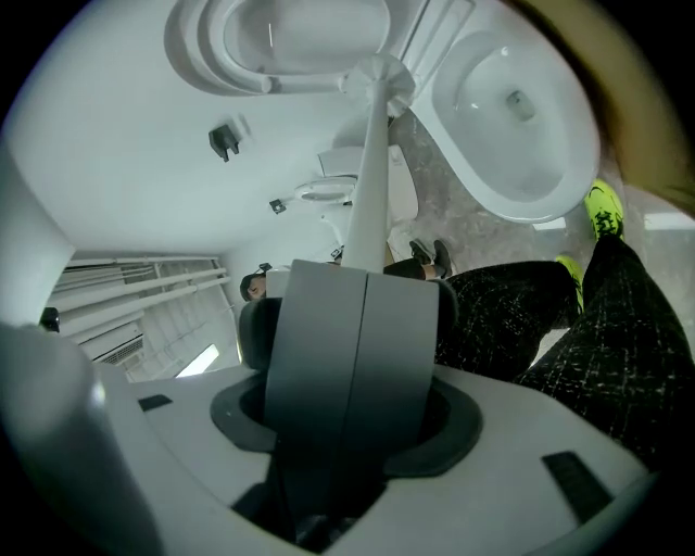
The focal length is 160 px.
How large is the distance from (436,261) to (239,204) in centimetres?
190.8

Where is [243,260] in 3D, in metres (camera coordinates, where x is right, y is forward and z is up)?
(-1.997, 2.892, 0.326)

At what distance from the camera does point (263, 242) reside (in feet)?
9.327

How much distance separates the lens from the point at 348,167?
0.986 metres

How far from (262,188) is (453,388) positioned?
5.870 ft

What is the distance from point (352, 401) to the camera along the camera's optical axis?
0.062m

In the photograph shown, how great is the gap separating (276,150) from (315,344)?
1.335m

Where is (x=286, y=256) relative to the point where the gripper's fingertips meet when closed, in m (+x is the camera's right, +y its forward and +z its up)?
(-1.101, 2.794, 0.420)

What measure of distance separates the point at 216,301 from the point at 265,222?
1.902 m

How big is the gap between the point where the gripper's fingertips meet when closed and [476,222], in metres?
1.033

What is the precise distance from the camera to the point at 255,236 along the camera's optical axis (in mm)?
2694

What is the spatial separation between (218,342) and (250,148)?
315.8cm

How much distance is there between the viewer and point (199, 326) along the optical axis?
2153 millimetres

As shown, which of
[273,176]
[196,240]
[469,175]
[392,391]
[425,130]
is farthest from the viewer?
[196,240]

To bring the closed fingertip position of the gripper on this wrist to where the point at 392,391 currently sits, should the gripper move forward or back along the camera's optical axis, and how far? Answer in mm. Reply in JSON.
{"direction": "back", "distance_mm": 43}

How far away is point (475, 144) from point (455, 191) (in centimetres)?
57.7

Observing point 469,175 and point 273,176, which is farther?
point 273,176

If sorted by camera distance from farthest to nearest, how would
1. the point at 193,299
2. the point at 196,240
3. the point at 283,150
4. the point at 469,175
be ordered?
the point at 193,299, the point at 196,240, the point at 283,150, the point at 469,175

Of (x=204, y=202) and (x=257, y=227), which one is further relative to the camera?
(x=257, y=227)

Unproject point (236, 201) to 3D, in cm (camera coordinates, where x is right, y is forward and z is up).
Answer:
(-108.6, 136.1, 74.3)

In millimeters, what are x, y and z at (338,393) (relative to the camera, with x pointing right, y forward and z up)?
(-4, 63, -51)

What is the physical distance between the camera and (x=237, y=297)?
3.014 meters

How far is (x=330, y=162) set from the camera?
0.958 meters

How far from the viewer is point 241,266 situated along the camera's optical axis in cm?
291.3

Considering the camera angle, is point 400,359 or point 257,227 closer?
point 400,359

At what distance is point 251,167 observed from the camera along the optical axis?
3.275 feet

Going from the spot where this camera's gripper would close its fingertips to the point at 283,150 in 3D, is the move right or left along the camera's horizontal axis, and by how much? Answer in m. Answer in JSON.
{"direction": "left", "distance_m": 0.439}
